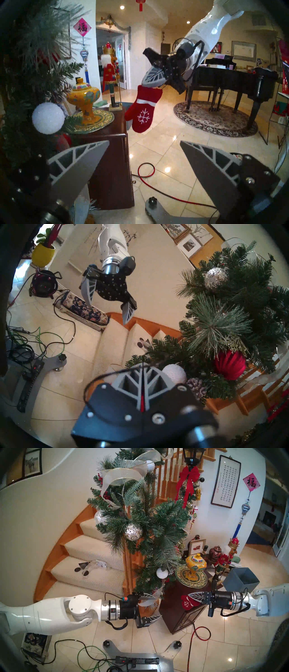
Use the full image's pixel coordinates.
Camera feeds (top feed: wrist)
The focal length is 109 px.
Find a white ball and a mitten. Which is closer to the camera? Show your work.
White ball: at (48, 117), depth ≈ 19.1 cm
Mitten: at (141, 115), depth ≈ 26.9 cm
Comparison: 19.1 < 26.9
Closer to the camera: white ball
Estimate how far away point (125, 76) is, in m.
4.005
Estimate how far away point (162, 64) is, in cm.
25.9
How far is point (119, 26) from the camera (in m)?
3.090
